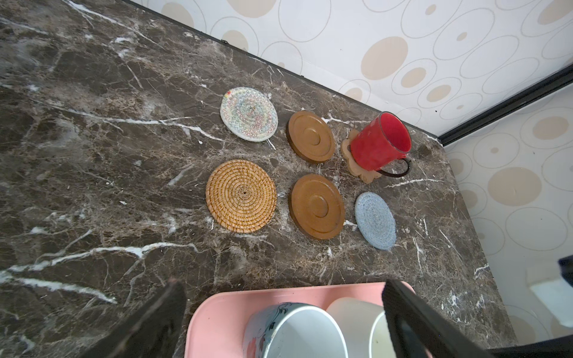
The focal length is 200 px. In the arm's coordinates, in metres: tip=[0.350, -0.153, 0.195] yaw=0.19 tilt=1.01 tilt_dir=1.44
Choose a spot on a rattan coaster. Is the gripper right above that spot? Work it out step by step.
Rattan coaster: at (241, 195)
Where the gripper would land: (213, 291)
Error right in the image ≈ 0.021 m
Error up in the image ≈ 0.117 m
Image right, in the arm's axes = (cos(yaw), sin(yaw)) = (cos(0.19), sin(0.19)) = (0.982, 0.189)
Image up, in the arm's axes = (-sin(yaw), cos(yaw)) = (-0.189, 0.982)
Move = error right × image right + error up × image up = 0.021 × (0.982, 0.189) + 0.117 × (-0.189, 0.982) = (-0.001, 0.119) m
Target = tip + move = (0.350, -0.153) + (-0.001, 0.119) = (0.349, -0.034) m
Length of the move = √((-0.001)² + 0.119²) = 0.119 m
Lined up (within 0.02 m)? 0.119 ≥ 0.02, so no
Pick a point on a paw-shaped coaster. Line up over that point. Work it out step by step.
Paw-shaped coaster: at (361, 171)
Where the gripper would land: (213, 291)
Error right in the image ≈ 0.277 m
Error up in the image ≈ 0.212 m
Image right, in the arm's axes = (cos(yaw), sin(yaw)) = (cos(0.19), sin(0.19)) = (0.982, 0.189)
Image up, in the arm's axes = (-sin(yaw), cos(yaw)) = (-0.189, 0.982)
Move = error right × image right + error up × image up = 0.277 × (0.982, 0.189) + 0.212 × (-0.189, 0.982) = (0.232, 0.261) m
Target = tip + move = (0.350, -0.153) + (0.232, 0.261) = (0.582, 0.108) m
Length of the move = √(0.232² + 0.261²) = 0.349 m
Lined up before moving (within 0.02 m)? 0.349 ≥ 0.02, so no
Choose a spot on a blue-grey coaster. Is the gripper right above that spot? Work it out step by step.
Blue-grey coaster: at (375, 220)
Where the gripper would land: (213, 291)
Error right in the image ≈ 0.294 m
Error up in the image ≈ 0.114 m
Image right, in the arm's axes = (cos(yaw), sin(yaw)) = (cos(0.19), sin(0.19)) = (0.982, 0.189)
Image up, in the arm's axes = (-sin(yaw), cos(yaw)) = (-0.189, 0.982)
Move = error right × image right + error up × image up = 0.294 × (0.982, 0.189) + 0.114 × (-0.189, 0.982) = (0.267, 0.168) m
Target = tip + move = (0.350, -0.153) + (0.267, 0.168) = (0.617, 0.015) m
Length of the move = √(0.267² + 0.168²) = 0.315 m
Lined up (within 0.02 m)? 0.315 ≥ 0.02, so no
